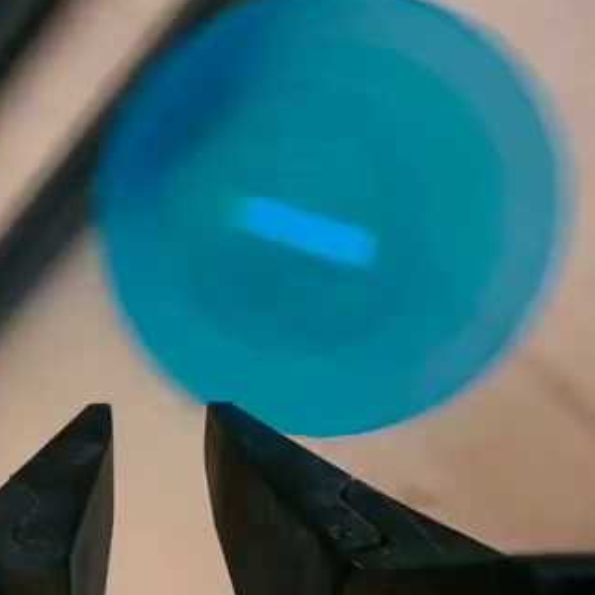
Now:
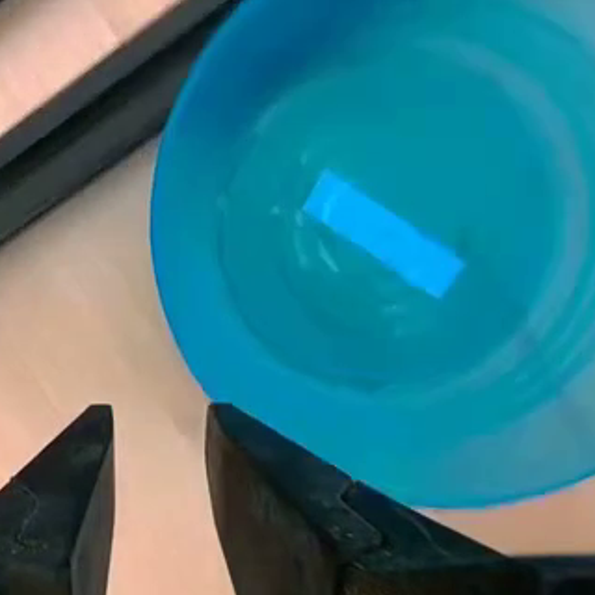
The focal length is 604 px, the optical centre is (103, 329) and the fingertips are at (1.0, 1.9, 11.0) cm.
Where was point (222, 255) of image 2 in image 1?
[182, 278]
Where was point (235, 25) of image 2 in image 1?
[146, 97]
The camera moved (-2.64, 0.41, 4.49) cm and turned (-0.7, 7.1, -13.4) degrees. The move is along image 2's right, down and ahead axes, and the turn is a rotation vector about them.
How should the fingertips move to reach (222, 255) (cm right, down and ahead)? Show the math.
In image 1: (182, 278)
Lens distortion: small
Without the rotation = (182, 278) rotated by (0.7, -7.1, 13.4) degrees = (118, 282)
Parallax in x = 118 − 222 = -104 px
Pixels from centre = 118 − 103 = 15 px
Depth = (focal length × move right − pixels from centre × move ahead) / parallax = (604 × (-2.64) − 15 × 4.49) / (-104) = (-1594.56 − 67.35) / (-104) = -1661.91 / (-104) = 16.0 cm
Right of the camera = (x − centre x) × depth / focal length = (222 − 103) × 16.0 / 604 = 3.2 cm
Down from the camera = (y − centre y) × depth / focal length = (255 − 329) × 16.0 / 604 = -2.0 cm
Offset = (right, down, depth) − fingertips = (3.2, -2.0, 16.0) − (1.0, 1.9, 11.0) = (2.2, -3.9, 5.0) cm
Between the fingers? no
